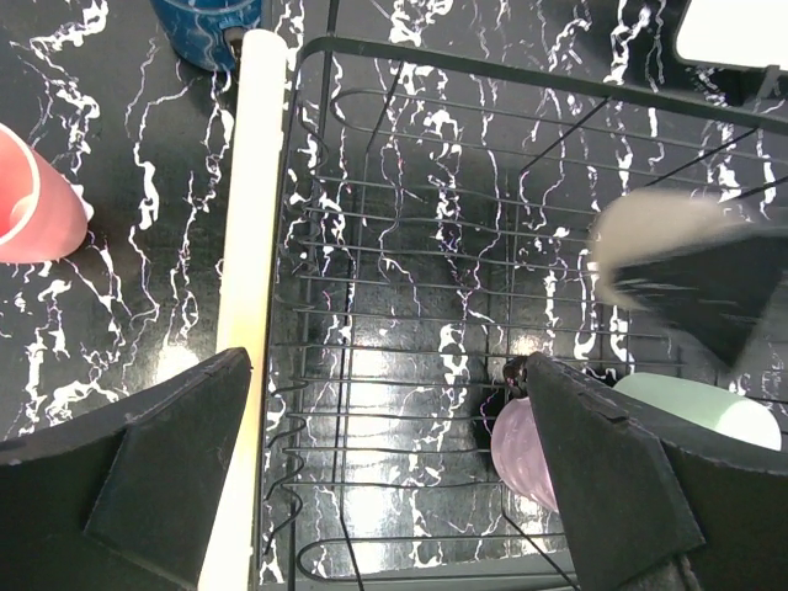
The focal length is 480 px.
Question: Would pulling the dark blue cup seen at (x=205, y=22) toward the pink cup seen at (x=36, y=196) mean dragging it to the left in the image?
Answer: yes

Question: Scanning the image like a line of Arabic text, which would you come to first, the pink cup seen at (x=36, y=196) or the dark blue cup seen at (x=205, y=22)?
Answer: the dark blue cup

